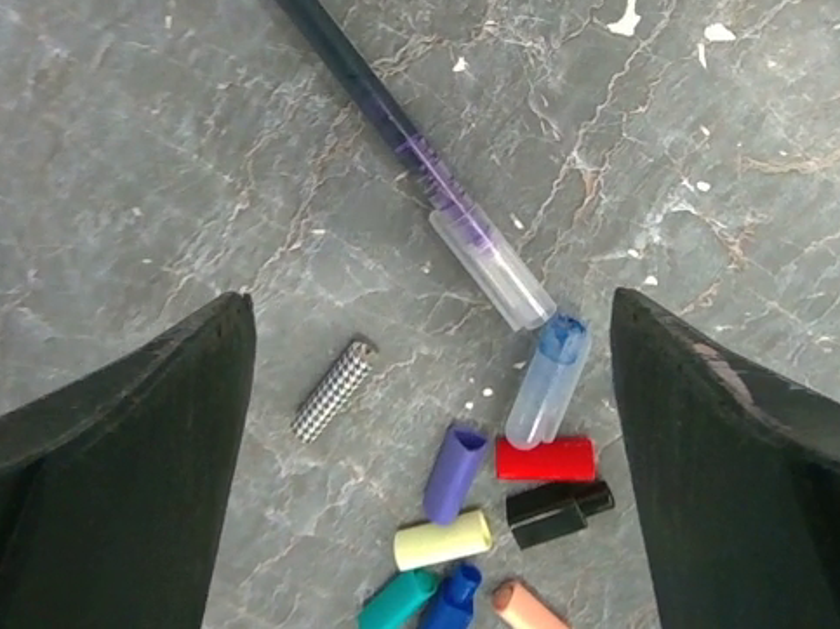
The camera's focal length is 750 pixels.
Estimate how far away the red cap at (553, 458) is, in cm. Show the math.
Real span ≈ 3.0 cm
Edges: (496, 458), (595, 458)
Apparent span = 595 - 496 = 99 px
Distance from the camera = focal length × real span / apparent span = 750 × 3.0 / 99 = 22.7 cm
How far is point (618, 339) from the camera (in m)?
0.14
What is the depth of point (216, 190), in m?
0.22
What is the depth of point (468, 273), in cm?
22.4
